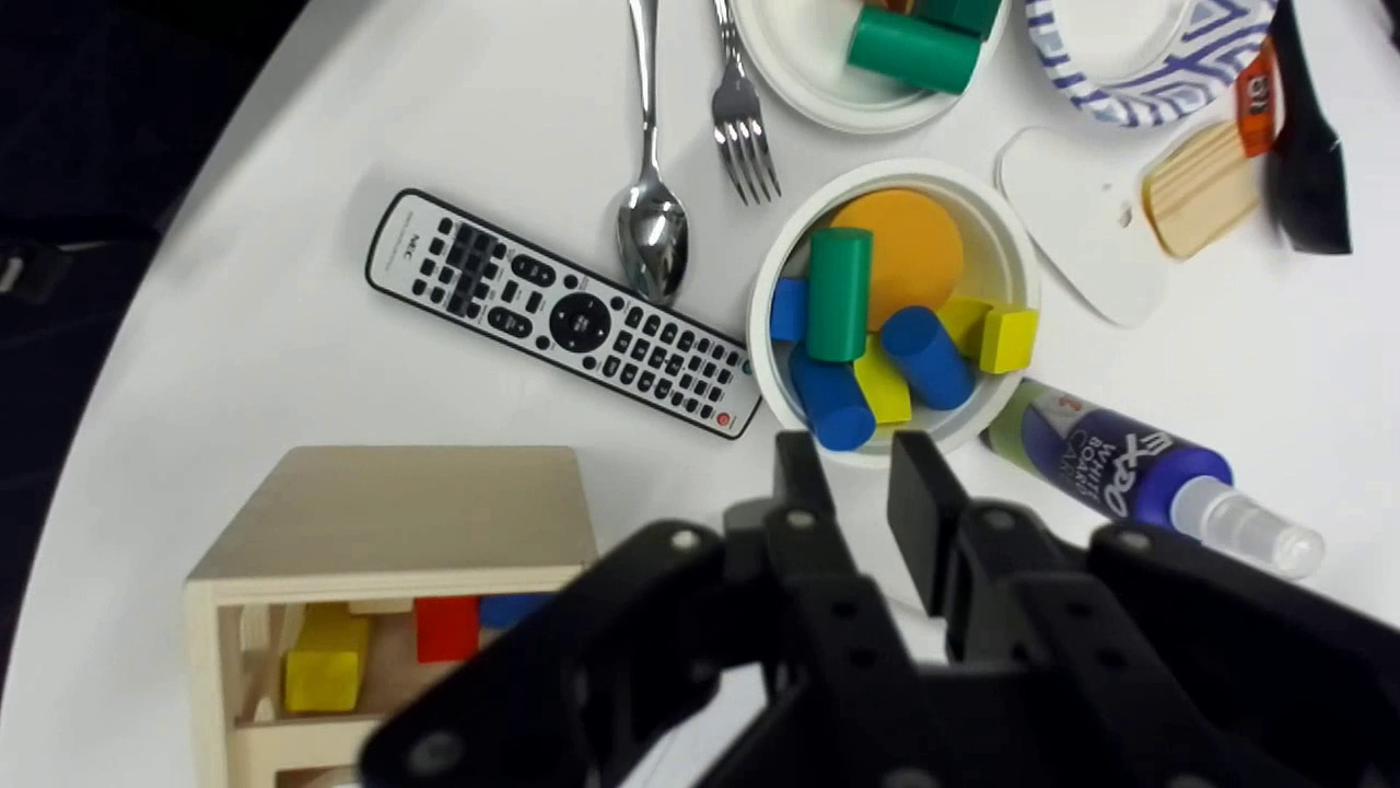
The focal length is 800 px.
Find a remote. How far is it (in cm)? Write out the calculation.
Position in the image: (450, 264)
Endpoints: (376, 230), (757, 404)
Apparent size = sqrt((757 - 376)^2 + (404 - 230)^2) = 419 px
True size ≈ 20.7 cm
Distance from the camera = focal length * true size / apparent size = 800 * 20.7 / 419 = 39.5 cm
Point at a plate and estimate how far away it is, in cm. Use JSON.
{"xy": [1144, 58], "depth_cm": 44.7}
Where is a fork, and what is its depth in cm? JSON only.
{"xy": [741, 135], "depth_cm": 40.7}
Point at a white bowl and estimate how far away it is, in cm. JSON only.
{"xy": [999, 253], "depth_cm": 40.2}
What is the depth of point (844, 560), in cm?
11.5
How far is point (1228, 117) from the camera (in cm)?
47.4
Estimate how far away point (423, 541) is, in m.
0.31
